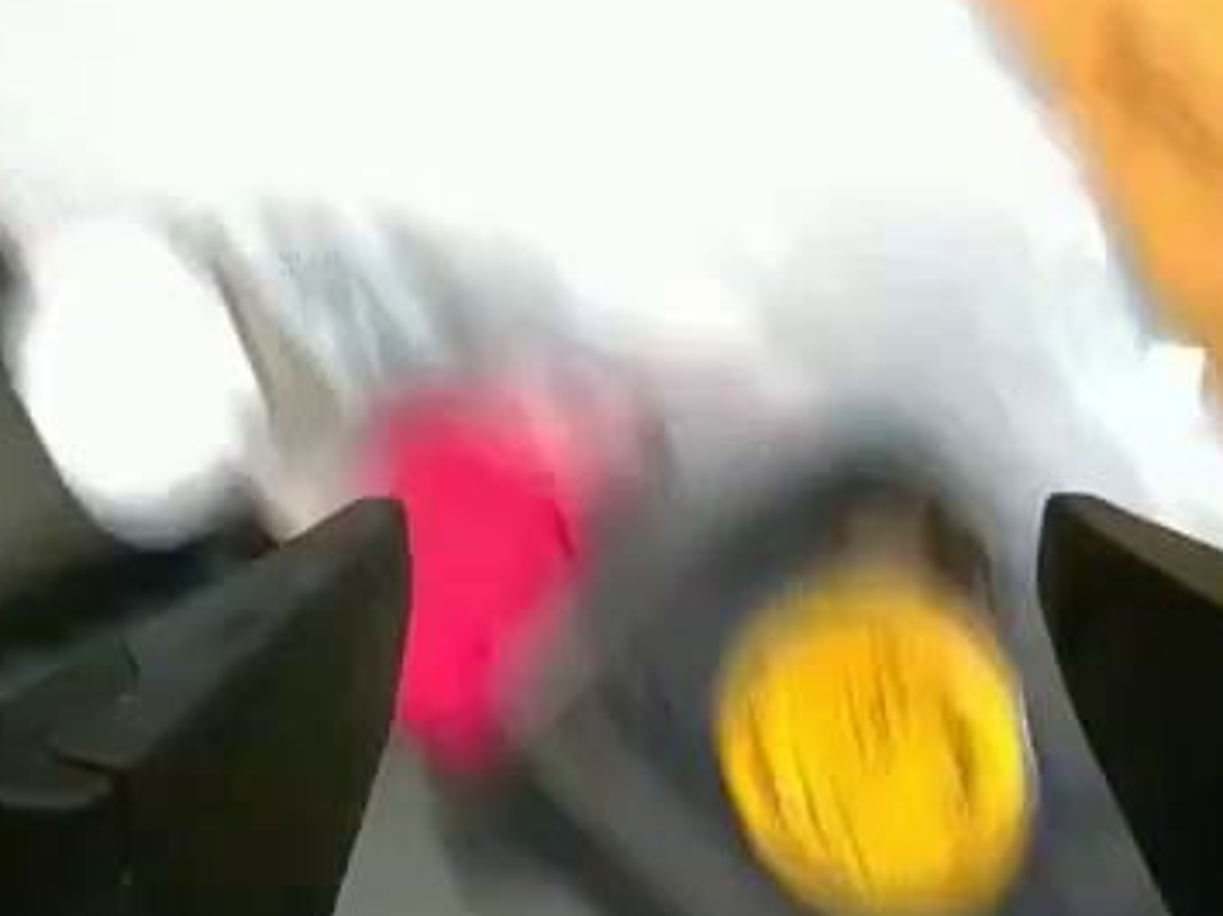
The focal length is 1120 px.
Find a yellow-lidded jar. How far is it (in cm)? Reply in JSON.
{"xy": [873, 745], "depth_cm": 18.5}
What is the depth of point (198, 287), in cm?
23.2
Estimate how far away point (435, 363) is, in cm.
31.0
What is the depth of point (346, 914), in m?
0.35
